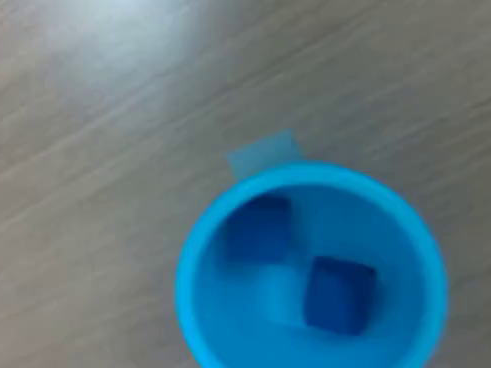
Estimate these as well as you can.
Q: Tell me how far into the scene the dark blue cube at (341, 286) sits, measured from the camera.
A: Approximately 10.7 inches.
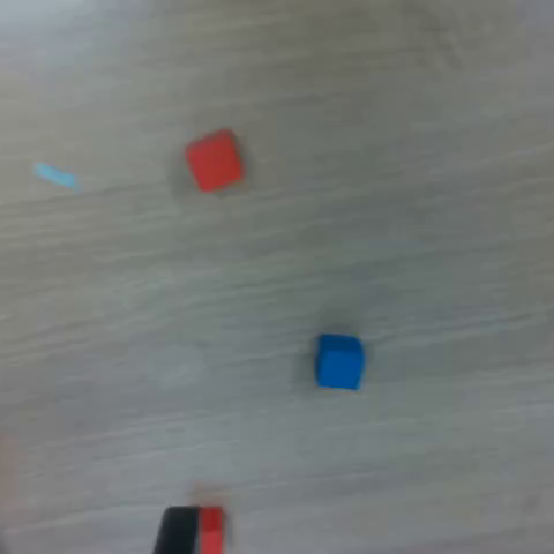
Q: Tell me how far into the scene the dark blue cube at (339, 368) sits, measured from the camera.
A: Approximately 16.9 inches.
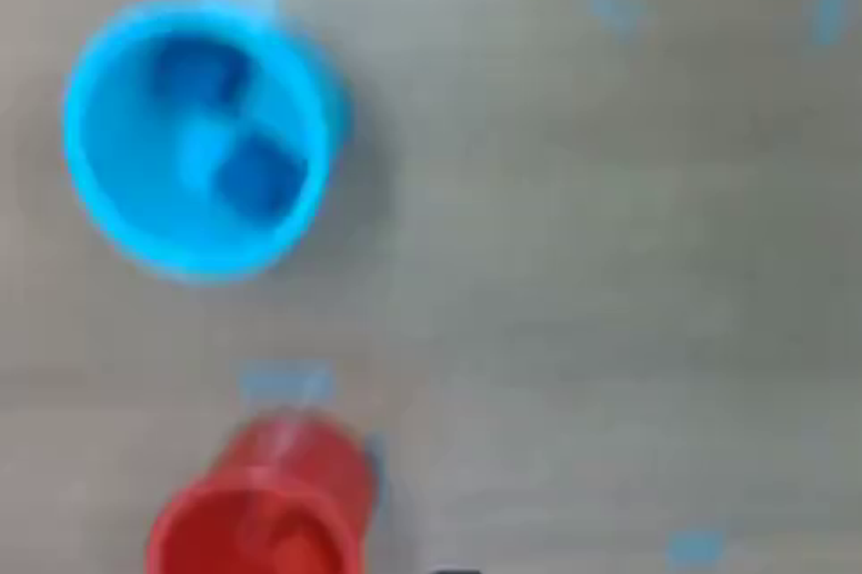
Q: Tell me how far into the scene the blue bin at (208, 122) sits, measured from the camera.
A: Approximately 19.3 inches.
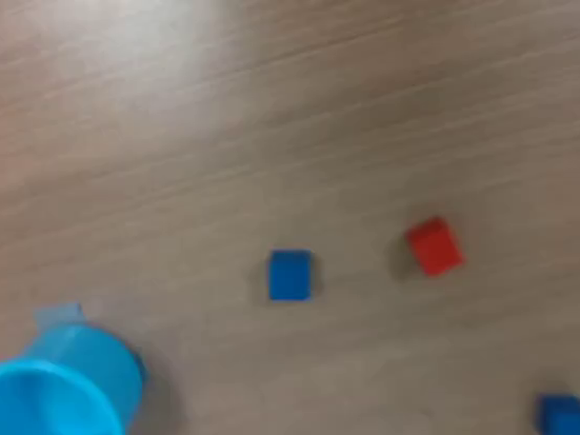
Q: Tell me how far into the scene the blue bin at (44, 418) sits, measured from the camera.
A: Approximately 17.6 inches.
